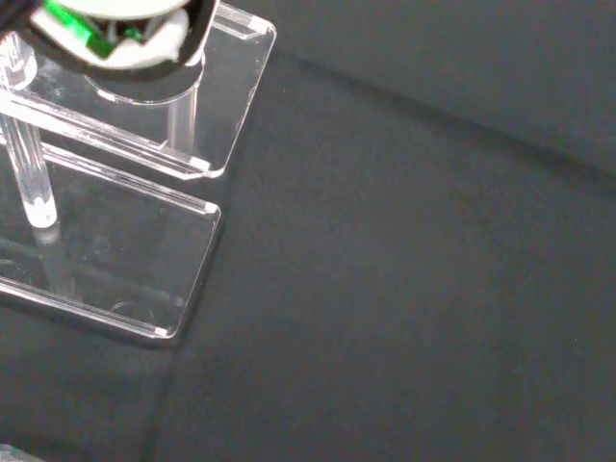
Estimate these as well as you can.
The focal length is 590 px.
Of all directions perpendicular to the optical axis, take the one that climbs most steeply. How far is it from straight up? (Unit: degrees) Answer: 60
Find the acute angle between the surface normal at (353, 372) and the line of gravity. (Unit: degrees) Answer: 0
